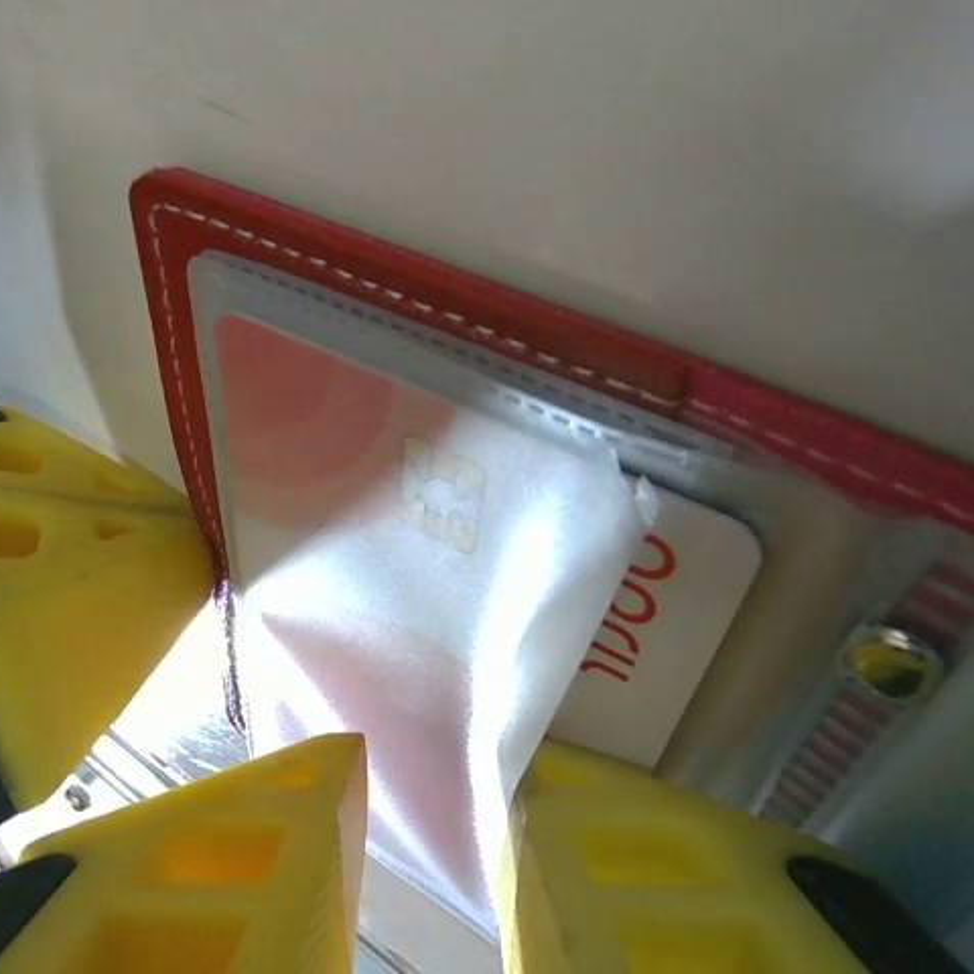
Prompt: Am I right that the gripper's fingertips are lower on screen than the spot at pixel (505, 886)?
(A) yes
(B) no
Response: (B)

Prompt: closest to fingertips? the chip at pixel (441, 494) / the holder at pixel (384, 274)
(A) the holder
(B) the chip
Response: (B)

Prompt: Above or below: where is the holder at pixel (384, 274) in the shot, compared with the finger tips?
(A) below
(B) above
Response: (B)

